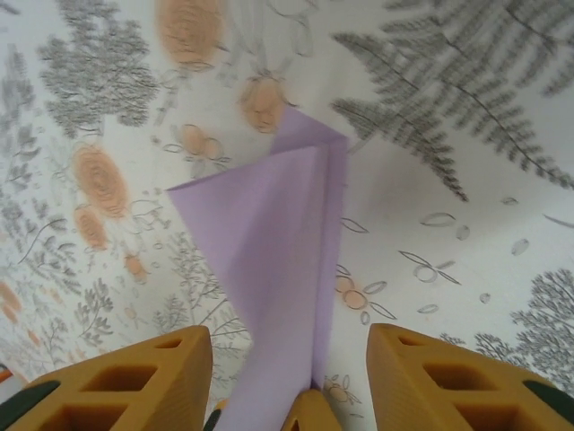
### To reach the floral cloth @ (132, 99), which way would the paper @ (262, 219) need to slide across the image, right or left?
left

### which vertical way in the frame should the gripper move to line up with the floral cloth @ (132, 99)?
up

### Would the gripper fingertips undershoot the paper @ (262, 219) given a forward move of 4.1 centimeters?
yes

### Which vertical direction in the frame gets the floral cloth @ (132, 99) over to the paper @ (262, 219)?
down

